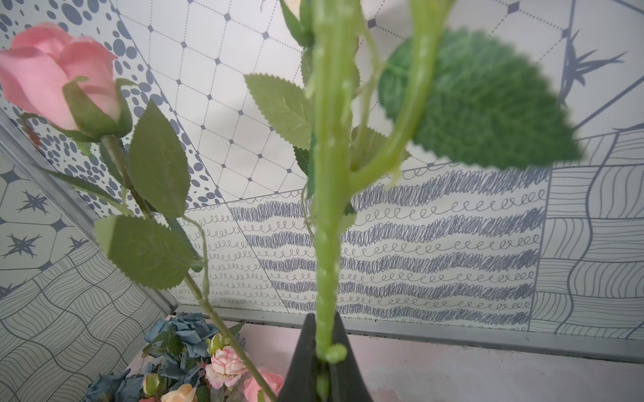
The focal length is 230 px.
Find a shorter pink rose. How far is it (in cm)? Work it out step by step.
Location: (224, 372)
Edges: (213, 356), (235, 383)
Apparent span = sqrt((235 - 213)^2 + (383 - 356)^2) = 35 px
Physical span ≈ 4.9 cm
Depth = focal length * physical span / apparent span = 230 * 4.9 / 35 = 32.2 cm
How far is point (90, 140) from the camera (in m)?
0.142
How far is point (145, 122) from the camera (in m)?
0.131
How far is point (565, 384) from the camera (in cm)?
26.5
